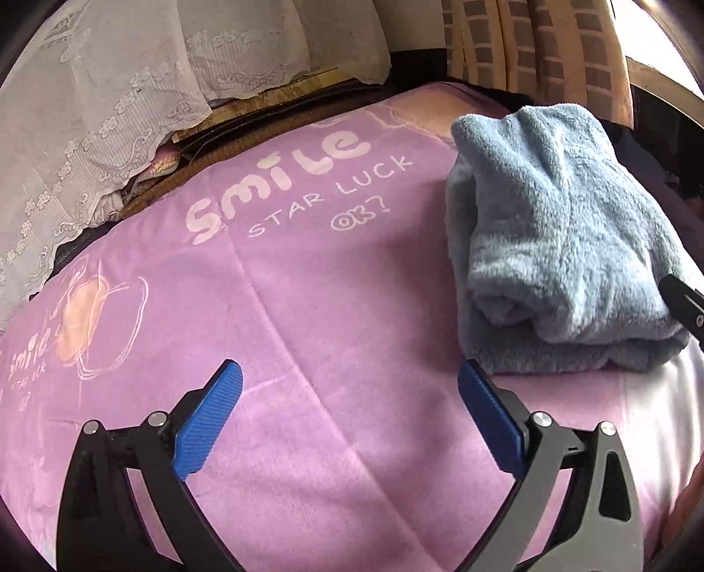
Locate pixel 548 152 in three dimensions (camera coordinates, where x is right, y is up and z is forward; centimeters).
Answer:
(12.0, 8.2, 11.5)

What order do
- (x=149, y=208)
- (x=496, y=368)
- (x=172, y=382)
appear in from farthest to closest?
(x=149, y=208), (x=172, y=382), (x=496, y=368)

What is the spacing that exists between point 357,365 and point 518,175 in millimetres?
128

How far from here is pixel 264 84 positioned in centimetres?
40.6

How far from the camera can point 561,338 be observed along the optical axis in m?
0.08

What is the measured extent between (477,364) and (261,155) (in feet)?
1.11

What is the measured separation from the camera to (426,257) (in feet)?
0.60

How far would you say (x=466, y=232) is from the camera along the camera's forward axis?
150mm

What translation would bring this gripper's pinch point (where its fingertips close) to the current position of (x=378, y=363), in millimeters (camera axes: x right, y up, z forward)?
(15, -4, 6)

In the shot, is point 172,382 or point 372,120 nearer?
point 172,382

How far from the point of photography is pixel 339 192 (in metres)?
0.26

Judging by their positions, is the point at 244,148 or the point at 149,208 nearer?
the point at 149,208

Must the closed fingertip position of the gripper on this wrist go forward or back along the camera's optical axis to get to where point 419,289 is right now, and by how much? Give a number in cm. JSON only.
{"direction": "forward", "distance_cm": 3.5}

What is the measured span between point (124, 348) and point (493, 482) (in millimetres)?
291

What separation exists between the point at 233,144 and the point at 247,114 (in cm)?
7.3

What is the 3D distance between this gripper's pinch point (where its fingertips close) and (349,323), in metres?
0.03

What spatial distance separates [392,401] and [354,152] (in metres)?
0.27

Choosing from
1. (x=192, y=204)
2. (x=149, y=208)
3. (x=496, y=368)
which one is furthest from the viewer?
(x=149, y=208)

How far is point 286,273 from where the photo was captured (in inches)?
7.90

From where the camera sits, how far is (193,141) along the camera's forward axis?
44.0 centimetres

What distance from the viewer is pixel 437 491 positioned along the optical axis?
0.280 ft

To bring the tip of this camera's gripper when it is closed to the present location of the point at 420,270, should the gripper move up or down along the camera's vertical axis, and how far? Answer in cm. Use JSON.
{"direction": "up", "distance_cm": 4.7}

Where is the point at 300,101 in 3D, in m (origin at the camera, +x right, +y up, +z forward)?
(-0.107, 0.403, 0.477)

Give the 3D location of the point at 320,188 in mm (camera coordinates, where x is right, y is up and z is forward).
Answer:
(-31, 103, 267)

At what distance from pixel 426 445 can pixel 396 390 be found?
0.03m

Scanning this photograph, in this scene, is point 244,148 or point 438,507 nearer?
point 438,507

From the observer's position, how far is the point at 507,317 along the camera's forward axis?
99mm
